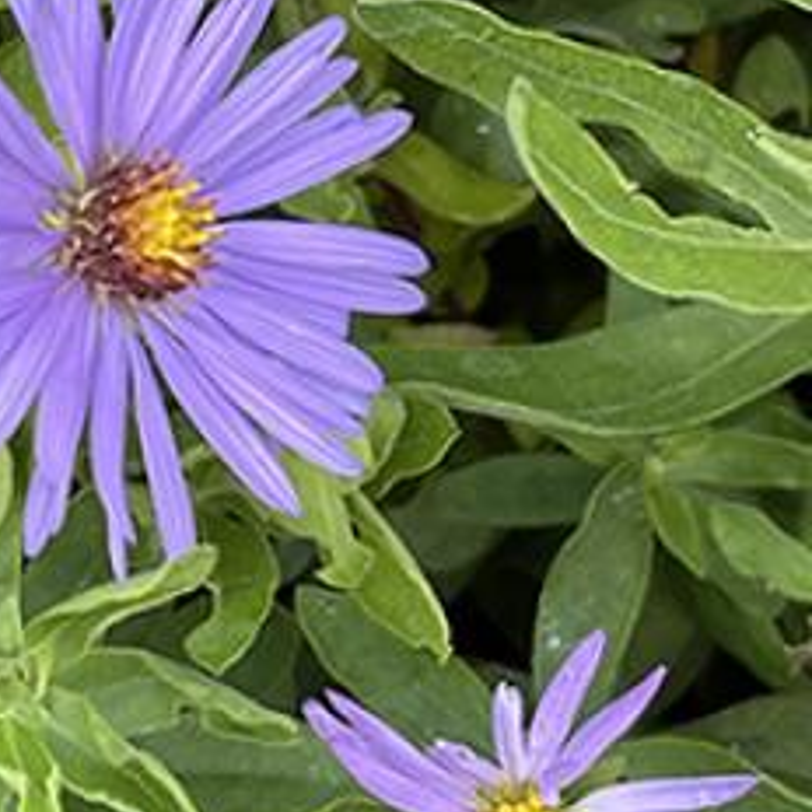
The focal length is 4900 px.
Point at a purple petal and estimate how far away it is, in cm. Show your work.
Position in the image: (110, 435)
Opposite edges: (106, 309), (117, 575)
Apparent size = sqrt((117 - 106)^2 + (575 - 309)^2) = 266 px
Physical size: about 1.9 cm
Depth = focal length * physical size / apparent size = 4900 * 1.9 / 266 = 35.0 cm
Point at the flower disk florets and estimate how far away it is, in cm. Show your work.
Position in the image: (134, 229)
Opposite edges: (61, 239), (211, 222)
Apparent size = sqrt((211 - 61)^2 + (239 - 222)^2) = 151 px
Physical size: about 1.1 cm
Depth = focal length * physical size / apparent size = 4900 * 1.1 / 151 = 35.7 cm
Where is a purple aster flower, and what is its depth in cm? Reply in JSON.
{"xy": [145, 236], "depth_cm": 36.3}
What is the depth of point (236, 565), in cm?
39.4
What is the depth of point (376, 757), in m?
0.38
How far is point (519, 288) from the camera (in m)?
0.47
